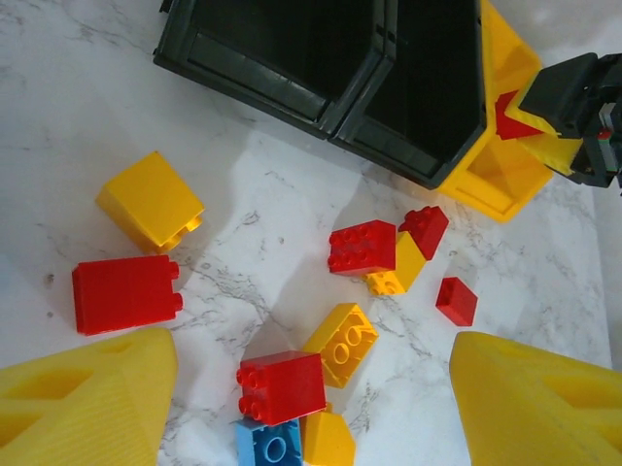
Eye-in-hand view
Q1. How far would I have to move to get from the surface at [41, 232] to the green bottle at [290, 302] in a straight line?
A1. Can't see any green bottle.

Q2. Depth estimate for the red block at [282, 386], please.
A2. About 8.2 in.

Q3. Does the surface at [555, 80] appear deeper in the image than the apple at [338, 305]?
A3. No apple in view.

